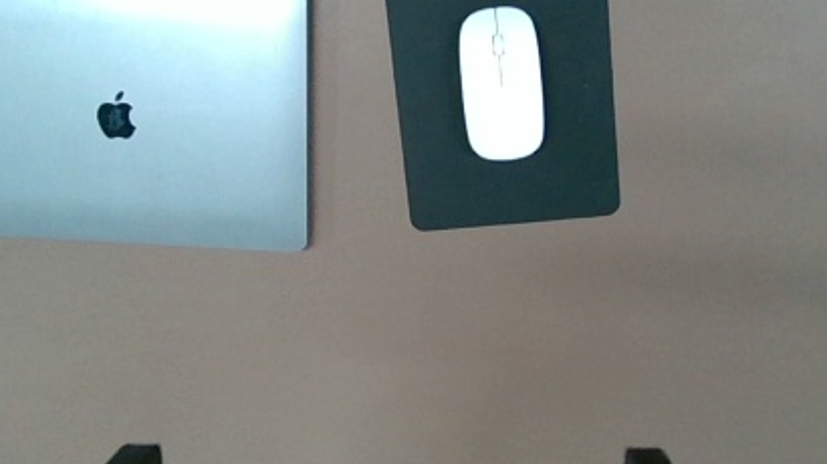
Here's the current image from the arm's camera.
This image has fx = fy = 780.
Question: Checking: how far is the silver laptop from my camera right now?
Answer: 61.0 cm

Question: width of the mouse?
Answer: 5.8 cm

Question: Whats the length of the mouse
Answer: 11.2 cm

